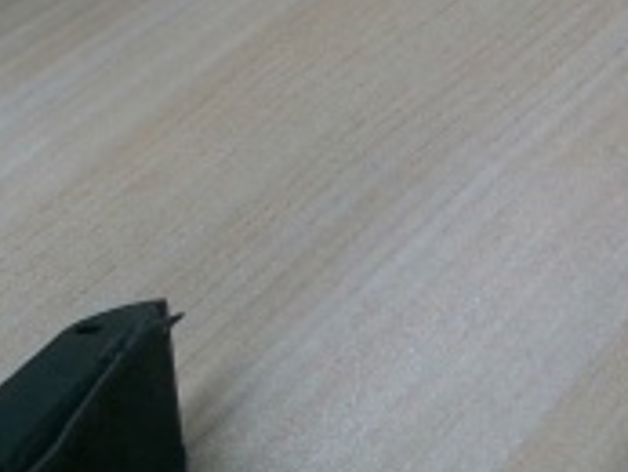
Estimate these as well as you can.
Which is nearer to the camera, would you say: the spot at pixel 321,128 or the spot at pixel 284,433? Reply in plain English. The spot at pixel 284,433 is closest.
what is distance of the spot at pixel 415,241 to the camera
Measure in millimetres. No need to be exact. Reply in plain English. Its depth is about 119 millimeters.
Not the pixel distance, the real one: how far is the spot at pixel 284,433 from the spot at pixel 150,78 (millimetres)? No need to be exact. Reply in plain English. They're about 70 millimeters apart.
Which has the larger depth value, the spot at pixel 459,299 or the spot at pixel 506,56? Reply in plain English. It would be the spot at pixel 506,56.
Has the spot at pixel 150,78 got more than 200 millimeters of space between it and the camera? nope
What's the distance to the spot at pixel 88,252 from the camera position (millimetres)? No need to be exact. Reply in plain English. The spot at pixel 88,252 sits about 125 millimeters away.
